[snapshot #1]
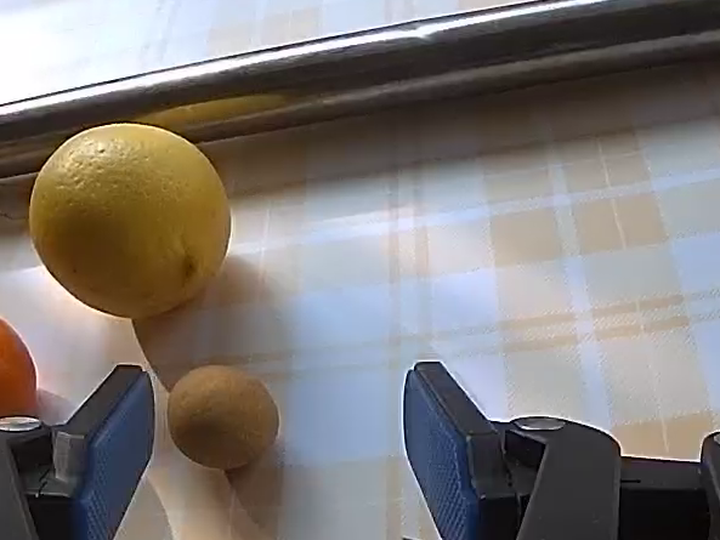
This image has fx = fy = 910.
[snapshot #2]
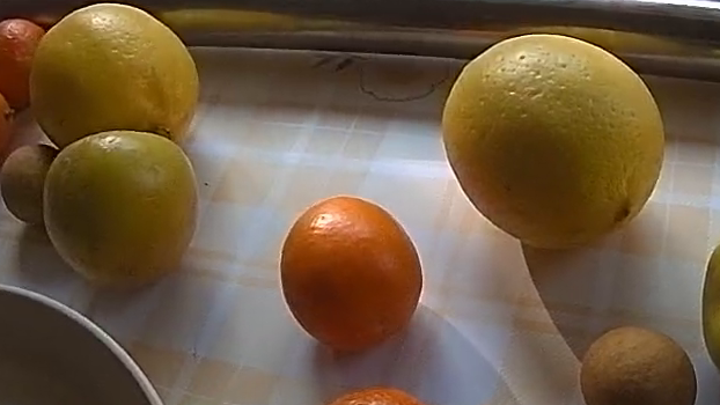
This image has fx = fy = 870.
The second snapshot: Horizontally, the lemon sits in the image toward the left.
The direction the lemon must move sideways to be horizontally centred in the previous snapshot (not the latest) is right.
